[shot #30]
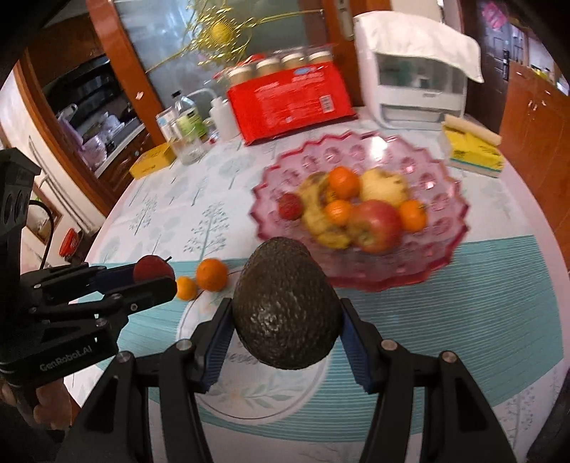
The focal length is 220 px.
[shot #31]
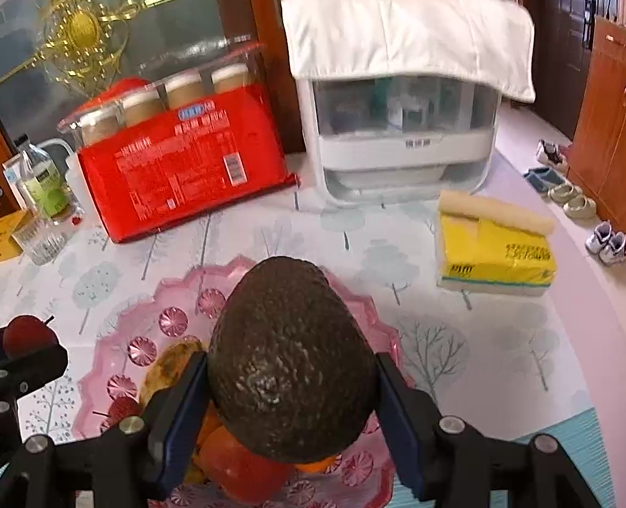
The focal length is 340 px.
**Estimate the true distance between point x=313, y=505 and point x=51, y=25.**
78.0 centimeters.

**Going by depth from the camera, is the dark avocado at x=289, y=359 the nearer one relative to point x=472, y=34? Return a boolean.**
True

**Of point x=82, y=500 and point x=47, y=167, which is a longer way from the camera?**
Point x=47, y=167.

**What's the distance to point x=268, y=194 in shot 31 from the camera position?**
50.1 centimeters.

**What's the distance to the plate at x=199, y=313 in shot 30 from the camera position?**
26.9 centimeters.

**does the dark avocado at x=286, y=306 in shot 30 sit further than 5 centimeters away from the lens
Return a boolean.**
True

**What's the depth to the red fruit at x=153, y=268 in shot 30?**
13.3 centimeters.

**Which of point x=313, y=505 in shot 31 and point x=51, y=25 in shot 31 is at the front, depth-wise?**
Point x=313, y=505 in shot 31.

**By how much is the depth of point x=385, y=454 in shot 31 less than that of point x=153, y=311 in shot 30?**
9.3 centimeters.

